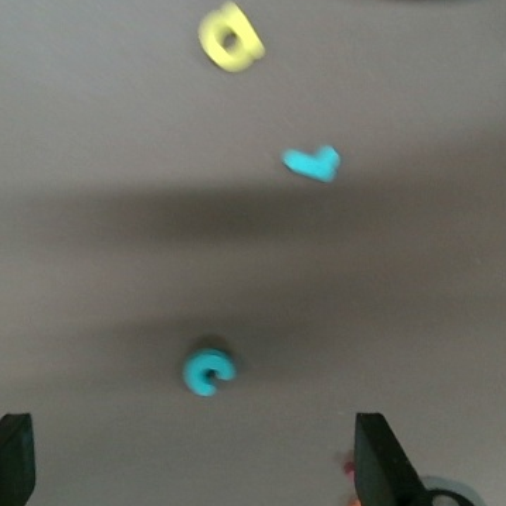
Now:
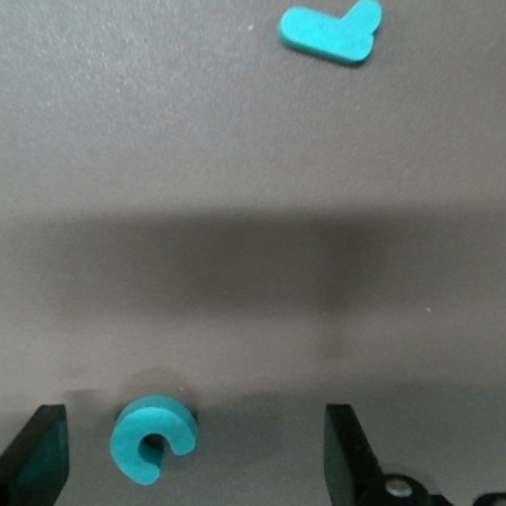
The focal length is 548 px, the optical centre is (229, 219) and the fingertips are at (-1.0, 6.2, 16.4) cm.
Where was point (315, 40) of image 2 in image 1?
[305, 169]
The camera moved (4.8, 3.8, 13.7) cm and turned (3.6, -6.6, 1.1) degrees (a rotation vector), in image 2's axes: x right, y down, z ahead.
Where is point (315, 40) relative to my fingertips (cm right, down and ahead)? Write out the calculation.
Same point in image 1: (305, 169)
Lens distortion: small
With the camera's turn undone = (305, 169) rotated by (-3.6, 6.6, -1.1) degrees = (370, 201)
Shift in y = 201 - 40 = 161 px
Pixels from centre = 201 - 219 = -18 px
Depth = (focal length * move down - pixels from centre * move ahead) / shift = (548 * 3.8 - (-18) * 13.7) / 161 = (2082.4 - (-246.6)) / 161 = 2329 / 161 = 14.5 cm
Right of the camera = (x - centre x) * depth / focal length = (315 - 229) * 14.5 / 548 = 2.3 cm
Down from the camera = (y - centre y) * depth / focal length = (40 - 219) * 14.5 / 548 = -4.7 cm
Offset = (right, down, depth) - fingertips = (2.3, -4.7, 14.5) - (-1.0, 6.2, 16.4) = (3.3, -10.9, -1.9) cm
Between the fingers? no
